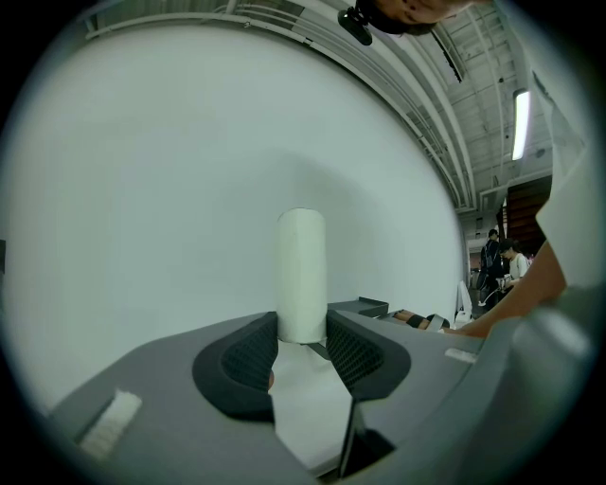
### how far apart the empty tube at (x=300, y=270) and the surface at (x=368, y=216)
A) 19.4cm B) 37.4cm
B) 37.4cm

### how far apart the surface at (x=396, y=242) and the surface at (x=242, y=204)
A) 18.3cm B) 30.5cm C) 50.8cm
C) 50.8cm

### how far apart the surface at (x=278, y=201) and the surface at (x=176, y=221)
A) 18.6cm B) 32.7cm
A) 18.6cm

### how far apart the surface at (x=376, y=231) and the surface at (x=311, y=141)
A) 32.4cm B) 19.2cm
A) 32.4cm

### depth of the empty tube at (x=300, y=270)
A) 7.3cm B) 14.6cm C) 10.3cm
C) 10.3cm

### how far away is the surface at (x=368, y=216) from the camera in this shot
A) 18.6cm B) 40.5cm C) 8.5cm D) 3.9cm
B) 40.5cm

